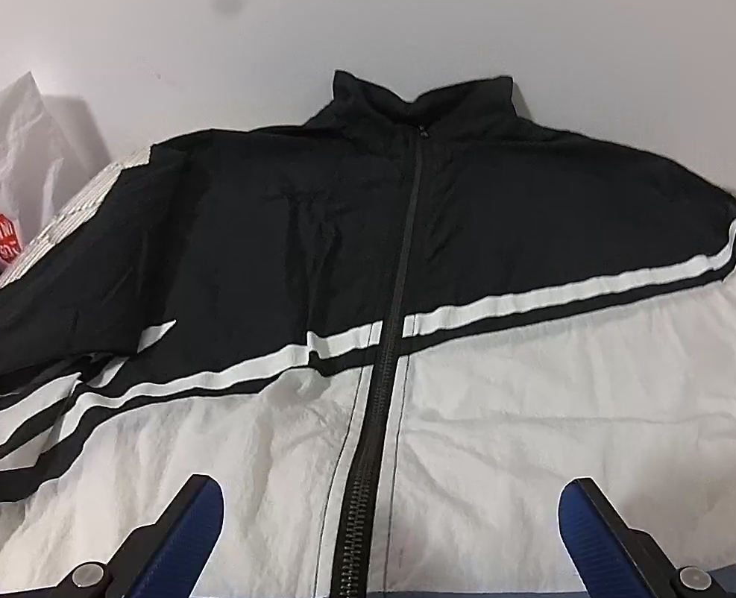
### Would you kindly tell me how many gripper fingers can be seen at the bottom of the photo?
There are two gripper fingers in view.

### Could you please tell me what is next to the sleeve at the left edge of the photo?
A white plastic bag with red printing is next to the sleeve.

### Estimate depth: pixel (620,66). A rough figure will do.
The depth is 404 millimeters.

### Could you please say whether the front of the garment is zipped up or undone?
Zipped up

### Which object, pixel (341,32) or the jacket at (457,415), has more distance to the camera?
Pixel (341,32) is further away.

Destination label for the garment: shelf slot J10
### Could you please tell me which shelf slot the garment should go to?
The garment should go to shelf slot J10.

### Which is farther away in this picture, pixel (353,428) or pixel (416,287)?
Pixel (416,287).

